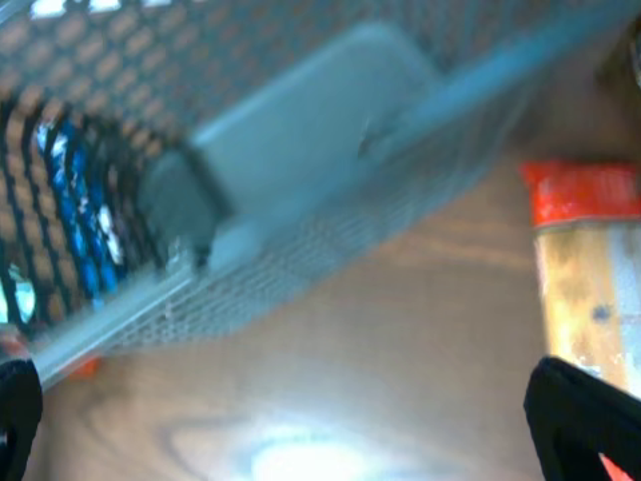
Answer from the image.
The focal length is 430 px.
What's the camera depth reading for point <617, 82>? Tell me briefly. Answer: 42.1 centimeters.
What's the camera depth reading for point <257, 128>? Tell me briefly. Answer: 49.3 centimeters.
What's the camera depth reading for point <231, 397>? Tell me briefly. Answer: 44.9 centimeters.
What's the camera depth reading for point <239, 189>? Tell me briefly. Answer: 47.8 centimeters.
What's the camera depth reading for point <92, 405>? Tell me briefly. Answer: 48.1 centimeters.
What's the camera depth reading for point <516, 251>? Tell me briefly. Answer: 42.3 centimeters.
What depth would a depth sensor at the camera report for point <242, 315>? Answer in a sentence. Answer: The depth is 42.5 centimeters.
